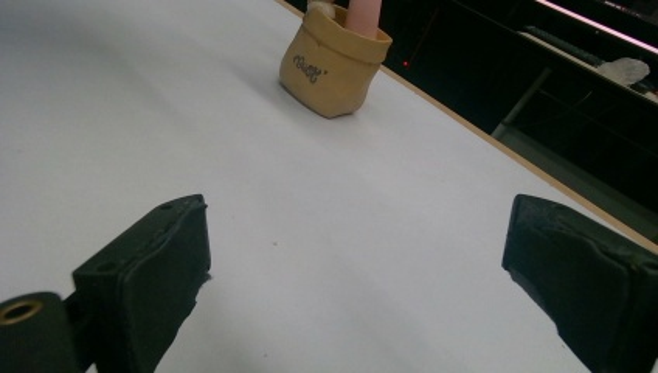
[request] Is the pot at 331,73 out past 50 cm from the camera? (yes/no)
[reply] no
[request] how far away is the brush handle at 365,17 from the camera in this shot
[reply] 29.3 cm
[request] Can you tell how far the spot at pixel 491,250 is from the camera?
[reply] 24.4 cm
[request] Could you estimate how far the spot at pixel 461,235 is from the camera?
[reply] 24.6 cm
